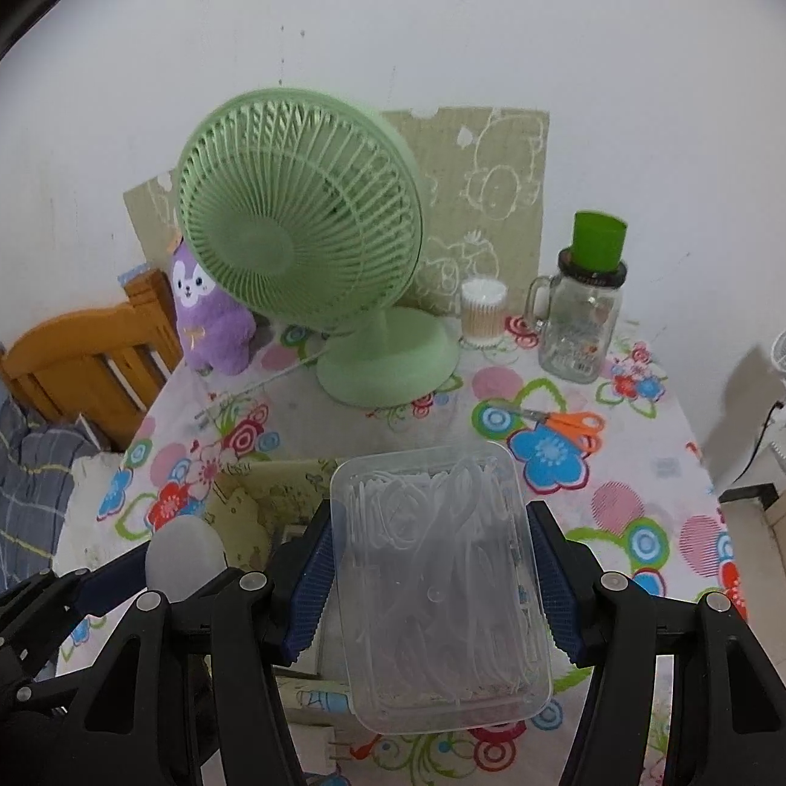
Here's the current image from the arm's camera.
The width of the cotton swab jar located at 482,293 is 5.2 cm.
The estimated depth of the cotton swab jar located at 482,293 from the camera is 41.4 cm.
